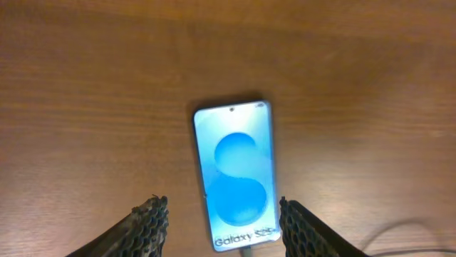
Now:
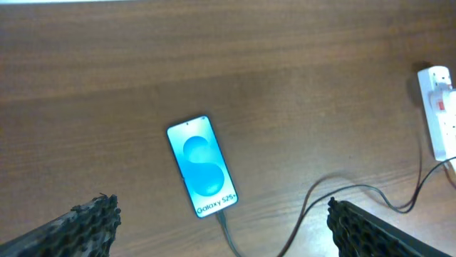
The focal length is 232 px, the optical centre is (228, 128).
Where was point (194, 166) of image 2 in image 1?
[226, 180]
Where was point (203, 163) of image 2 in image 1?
[240, 178]
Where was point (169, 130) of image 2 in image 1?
[198, 113]
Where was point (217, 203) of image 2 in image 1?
[247, 237]
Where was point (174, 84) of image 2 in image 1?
[223, 30]
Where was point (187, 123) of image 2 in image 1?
[231, 109]
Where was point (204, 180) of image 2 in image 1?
[235, 203]
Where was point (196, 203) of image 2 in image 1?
[216, 231]
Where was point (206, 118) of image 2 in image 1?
[265, 106]
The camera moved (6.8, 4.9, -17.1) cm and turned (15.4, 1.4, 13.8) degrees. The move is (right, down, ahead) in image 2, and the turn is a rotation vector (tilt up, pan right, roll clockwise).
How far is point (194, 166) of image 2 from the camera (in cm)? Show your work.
In image 1: (226, 180)
Lens distortion: small
Without the rotation = (226, 180) rotated by (-15.4, -1.4, -13.8) degrees = (242, 250)
Parallax in y = 250 - 166 = 84 px
Pixels from centre = 250 - 128 = 122 px
Depth = (focal length * move down - pixels from centre * move ahead) / parallax = (232 * 4.9 - 122 * (-17.1)) / 84 = (1136.8 - (-2086.2)) / 84 = 3223 / 84 = 38.4 cm
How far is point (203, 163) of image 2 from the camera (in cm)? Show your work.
In image 1: (240, 178)
Lens distortion: small
Without the rotation = (240, 178) rotated by (-15.4, -1.4, -13.8) degrees = (256, 244)
Parallax in y = 244 - 163 = 81 px
Pixels from centre = 244 - 128 = 116 px
Depth = (focal length * move down - pixels from centre * move ahead) / parallax = (232 * 4.9 - 116 * (-17.1)) / 81 = (1136.8 - (-1983.6)) / 81 = 3120.4 / 81 = 38.5 cm
